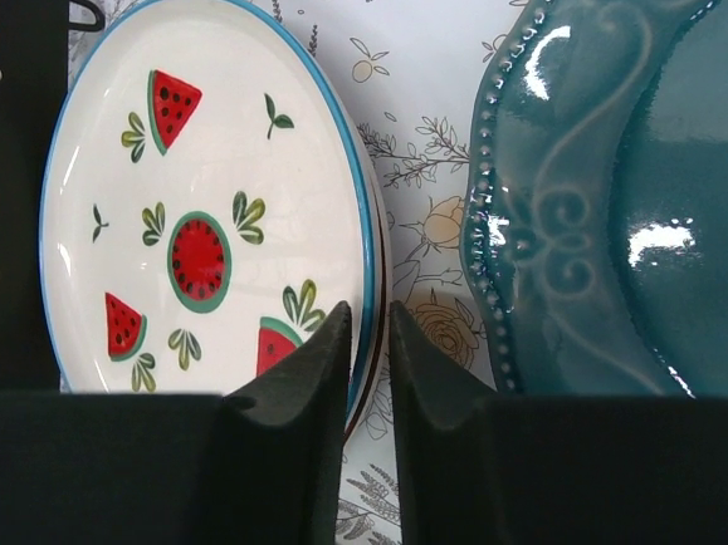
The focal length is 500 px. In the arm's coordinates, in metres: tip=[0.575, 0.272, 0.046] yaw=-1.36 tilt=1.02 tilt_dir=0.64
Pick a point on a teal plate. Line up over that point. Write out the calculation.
Teal plate: pixel (617, 250)
Going straight down, the gripper lands at: (369, 312)
Error right in the image ≈ 0.067 m
Error up in the image ≈ 0.020 m
Image right, in the arm's axes = (cos(yaw), sin(yaw)) = (cos(-1.36), sin(-1.36)) = (0.209, -0.978)
Image up, in the arm's axes = (-sin(yaw), cos(yaw)) = (0.978, 0.209)
Move = error right × image right + error up × image up = 0.067 × (0.209, -0.978) + 0.020 × (0.978, 0.209) = (0.034, -0.061) m
Target = tip + move = (0.575, 0.272) + (0.034, -0.061) = (0.609, 0.211) m
Length of the move = √(0.034² + (-0.061)²) = 0.070 m
Already lined up (within 0.02 m)? 0.070 ≥ 0.02, so no
